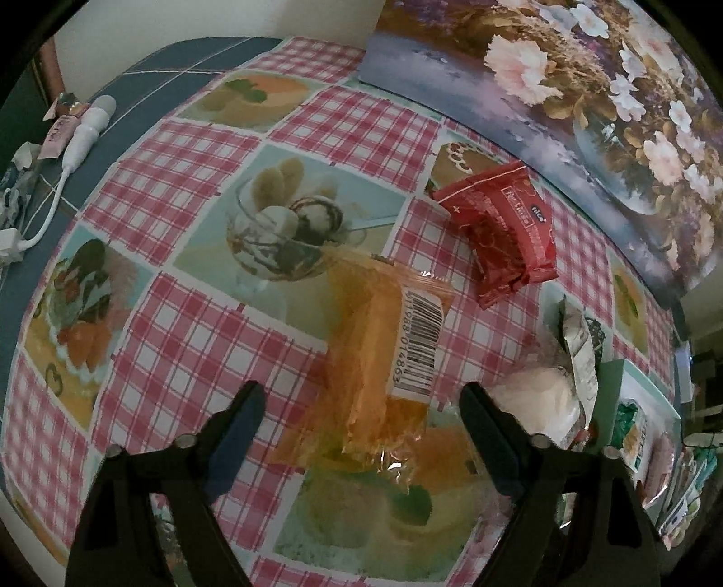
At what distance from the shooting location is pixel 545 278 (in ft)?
0.54

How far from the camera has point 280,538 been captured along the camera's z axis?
0.11 metres

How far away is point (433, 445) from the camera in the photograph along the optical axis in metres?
0.14

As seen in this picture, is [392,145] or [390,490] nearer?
[390,490]

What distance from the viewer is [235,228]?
0.15m

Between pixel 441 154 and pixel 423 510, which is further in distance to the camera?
pixel 441 154

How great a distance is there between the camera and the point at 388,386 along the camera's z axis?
0.326 ft

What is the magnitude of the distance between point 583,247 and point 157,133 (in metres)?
0.44

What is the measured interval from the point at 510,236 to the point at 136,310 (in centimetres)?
22.6

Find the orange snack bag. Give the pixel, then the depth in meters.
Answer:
(384, 357), 0.103 meters

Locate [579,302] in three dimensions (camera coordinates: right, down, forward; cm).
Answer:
(19.8, -0.7, 19.3)

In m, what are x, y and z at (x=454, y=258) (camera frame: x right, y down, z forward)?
(0.063, -0.034, 0.176)

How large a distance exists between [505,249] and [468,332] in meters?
0.06

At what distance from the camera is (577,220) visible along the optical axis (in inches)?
9.11

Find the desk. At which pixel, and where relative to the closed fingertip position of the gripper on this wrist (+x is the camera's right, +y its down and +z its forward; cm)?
(190,181), offset (-12.2, -12.7, 2.5)

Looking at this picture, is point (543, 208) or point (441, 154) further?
point (441, 154)

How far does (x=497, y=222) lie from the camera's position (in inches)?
5.58

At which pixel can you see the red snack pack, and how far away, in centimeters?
(501,230), 14.2 centimeters

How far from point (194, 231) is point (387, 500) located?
195mm

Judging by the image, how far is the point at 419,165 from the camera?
19.7 centimetres
